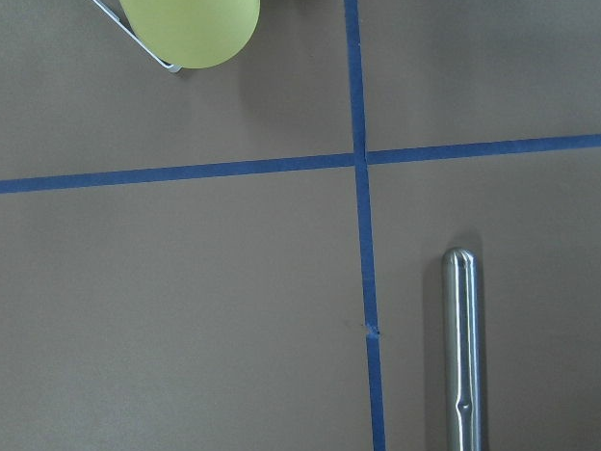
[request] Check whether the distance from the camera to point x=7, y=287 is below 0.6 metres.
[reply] Yes
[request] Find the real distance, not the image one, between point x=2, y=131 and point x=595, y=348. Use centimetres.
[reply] 49.0 centimetres or so.
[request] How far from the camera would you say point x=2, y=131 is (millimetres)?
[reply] I'd say 337 millimetres.
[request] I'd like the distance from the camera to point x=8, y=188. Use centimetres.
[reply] It's 34.1 centimetres away.
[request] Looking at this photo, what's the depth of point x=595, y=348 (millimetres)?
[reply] Somewhere near 354 millimetres.
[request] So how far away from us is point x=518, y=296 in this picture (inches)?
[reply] It's 13.8 inches away.
